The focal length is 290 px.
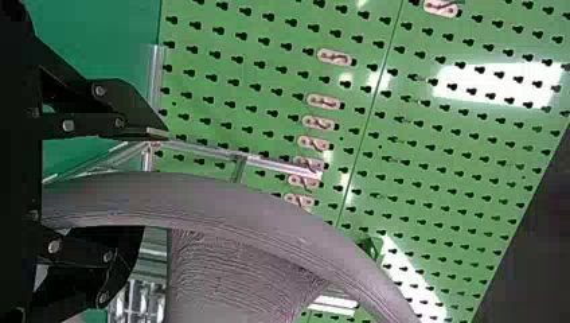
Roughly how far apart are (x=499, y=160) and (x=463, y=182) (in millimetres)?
104

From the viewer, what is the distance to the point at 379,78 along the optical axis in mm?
668

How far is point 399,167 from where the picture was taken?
2.398 ft

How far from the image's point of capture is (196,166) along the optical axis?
27.93 inches

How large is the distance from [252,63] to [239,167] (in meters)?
0.24

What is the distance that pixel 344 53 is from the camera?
649mm

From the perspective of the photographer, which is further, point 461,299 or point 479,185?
point 461,299

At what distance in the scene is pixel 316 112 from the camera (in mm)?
683

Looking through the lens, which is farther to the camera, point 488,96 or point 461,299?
point 461,299

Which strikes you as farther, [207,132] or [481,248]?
[481,248]

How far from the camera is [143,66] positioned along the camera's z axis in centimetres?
58.9

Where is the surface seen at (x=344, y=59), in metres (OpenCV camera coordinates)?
(0.136, -0.234, 0.653)

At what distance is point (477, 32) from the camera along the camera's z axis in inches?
25.49

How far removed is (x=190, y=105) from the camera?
667mm

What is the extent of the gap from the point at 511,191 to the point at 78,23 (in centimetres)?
99.2

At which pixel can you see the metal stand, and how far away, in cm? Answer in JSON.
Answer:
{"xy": [280, 166], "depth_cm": 69.6}

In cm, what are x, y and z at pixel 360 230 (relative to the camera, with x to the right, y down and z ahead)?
(20.6, 18.1, 77.9)

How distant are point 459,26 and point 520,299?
3.051 ft
